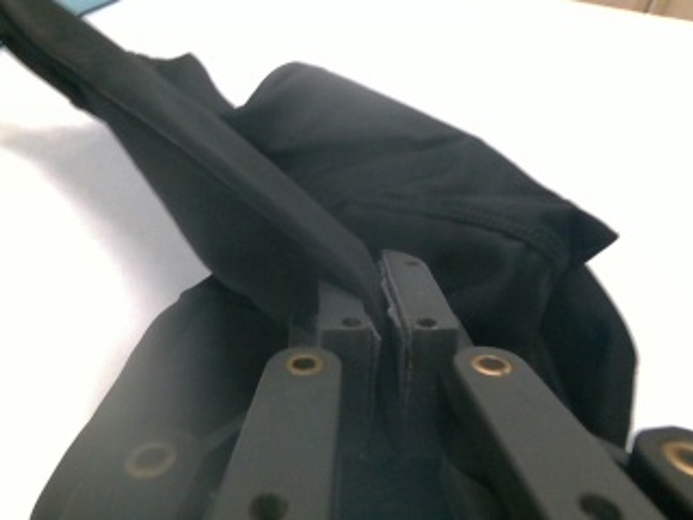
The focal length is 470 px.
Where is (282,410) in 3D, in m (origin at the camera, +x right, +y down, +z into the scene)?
(-0.008, 0.020, 0.061)

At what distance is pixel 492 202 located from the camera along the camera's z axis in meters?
0.152

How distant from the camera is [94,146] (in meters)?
0.255

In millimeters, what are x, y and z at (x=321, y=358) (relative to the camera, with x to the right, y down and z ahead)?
(-4, 15, 73)

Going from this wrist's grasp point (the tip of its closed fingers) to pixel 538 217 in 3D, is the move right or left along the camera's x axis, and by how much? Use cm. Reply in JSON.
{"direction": "right", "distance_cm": 5.5}

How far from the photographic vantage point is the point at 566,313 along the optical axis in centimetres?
15.6

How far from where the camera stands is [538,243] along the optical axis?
142 mm

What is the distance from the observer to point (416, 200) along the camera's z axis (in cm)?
16.0

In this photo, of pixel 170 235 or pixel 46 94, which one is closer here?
pixel 170 235

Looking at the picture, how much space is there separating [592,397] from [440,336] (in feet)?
0.256

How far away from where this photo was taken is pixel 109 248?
0.204m

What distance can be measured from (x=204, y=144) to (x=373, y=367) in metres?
0.087

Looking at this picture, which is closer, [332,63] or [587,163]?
[587,163]

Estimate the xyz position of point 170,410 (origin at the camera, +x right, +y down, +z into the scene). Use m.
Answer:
(-0.051, 0.043, 0.132)

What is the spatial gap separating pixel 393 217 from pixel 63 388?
0.129 meters

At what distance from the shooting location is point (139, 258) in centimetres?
19.9

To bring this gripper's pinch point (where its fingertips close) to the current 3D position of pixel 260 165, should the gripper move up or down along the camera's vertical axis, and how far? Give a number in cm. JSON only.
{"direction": "up", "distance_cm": 3.8}

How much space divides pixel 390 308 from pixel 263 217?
5.6 cm

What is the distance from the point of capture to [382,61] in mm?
305

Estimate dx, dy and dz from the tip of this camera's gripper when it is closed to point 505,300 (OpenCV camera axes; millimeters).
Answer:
(42, 3, 27)

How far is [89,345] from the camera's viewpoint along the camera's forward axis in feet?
0.562

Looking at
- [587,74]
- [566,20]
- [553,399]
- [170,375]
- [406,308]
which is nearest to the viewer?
[553,399]

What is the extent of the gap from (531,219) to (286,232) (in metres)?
0.075

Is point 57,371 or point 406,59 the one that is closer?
point 57,371

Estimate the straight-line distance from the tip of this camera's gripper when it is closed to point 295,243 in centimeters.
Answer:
2.6

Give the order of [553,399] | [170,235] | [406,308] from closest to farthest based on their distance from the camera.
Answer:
[553,399] < [406,308] < [170,235]
